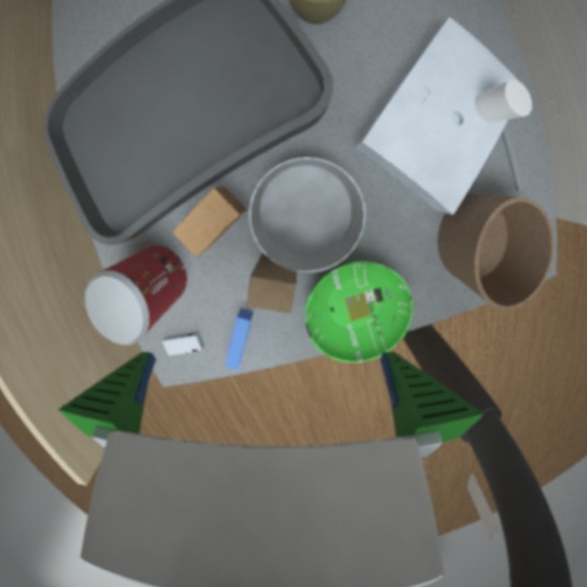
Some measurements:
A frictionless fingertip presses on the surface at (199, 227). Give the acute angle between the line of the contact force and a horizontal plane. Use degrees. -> Approximately 90 degrees
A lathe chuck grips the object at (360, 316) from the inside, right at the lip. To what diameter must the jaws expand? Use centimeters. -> Approximately 11 centimeters
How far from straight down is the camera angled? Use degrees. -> Approximately 21 degrees
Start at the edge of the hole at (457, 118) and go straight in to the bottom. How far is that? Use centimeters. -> Approximately 1 centimeter
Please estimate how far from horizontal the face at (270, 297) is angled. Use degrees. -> Approximately 0 degrees
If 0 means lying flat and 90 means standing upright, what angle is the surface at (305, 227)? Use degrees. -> Approximately 0 degrees
